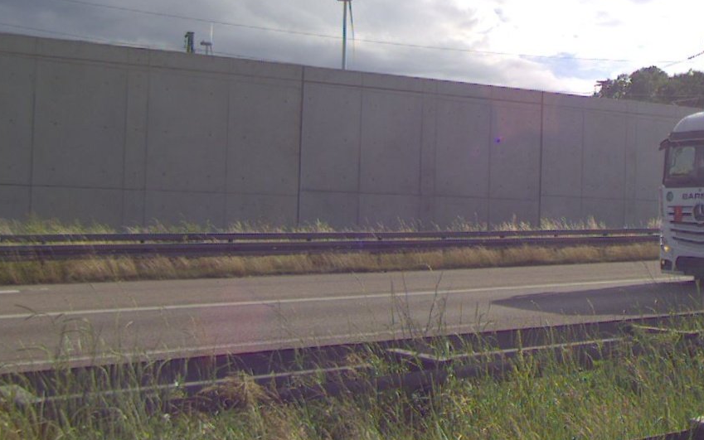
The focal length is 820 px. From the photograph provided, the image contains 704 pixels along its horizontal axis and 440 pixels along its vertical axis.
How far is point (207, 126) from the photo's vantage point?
2497 cm

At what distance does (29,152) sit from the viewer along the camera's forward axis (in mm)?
22743

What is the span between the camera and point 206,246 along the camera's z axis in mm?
18887

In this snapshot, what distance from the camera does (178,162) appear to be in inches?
969

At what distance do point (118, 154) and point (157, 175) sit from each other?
1217 millimetres

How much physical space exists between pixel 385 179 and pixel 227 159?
18.3 ft

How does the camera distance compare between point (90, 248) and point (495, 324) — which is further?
point (90, 248)

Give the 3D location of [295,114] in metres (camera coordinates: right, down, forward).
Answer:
(-1.75, -3.23, 26.21)

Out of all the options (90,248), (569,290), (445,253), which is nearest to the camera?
(569,290)

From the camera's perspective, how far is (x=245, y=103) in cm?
2550

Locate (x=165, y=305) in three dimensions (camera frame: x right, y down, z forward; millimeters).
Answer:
(-2677, 1181, 12159)

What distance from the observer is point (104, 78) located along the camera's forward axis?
23584 millimetres

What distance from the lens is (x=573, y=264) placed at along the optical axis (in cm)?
1990

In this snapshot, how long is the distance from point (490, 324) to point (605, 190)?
24.4 metres

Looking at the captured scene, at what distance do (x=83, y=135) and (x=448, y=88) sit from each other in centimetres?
1246

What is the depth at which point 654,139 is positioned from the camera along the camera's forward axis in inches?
1334

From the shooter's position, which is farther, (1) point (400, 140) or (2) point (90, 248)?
(1) point (400, 140)

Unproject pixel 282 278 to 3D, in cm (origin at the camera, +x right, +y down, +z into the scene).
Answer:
(-135, 110, 1650)

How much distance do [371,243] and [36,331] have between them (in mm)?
11781

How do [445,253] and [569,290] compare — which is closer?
[569,290]

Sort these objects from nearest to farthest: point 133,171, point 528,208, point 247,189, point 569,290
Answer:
point 569,290
point 133,171
point 247,189
point 528,208

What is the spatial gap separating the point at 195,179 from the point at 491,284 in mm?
12443

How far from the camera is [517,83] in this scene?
3038 cm
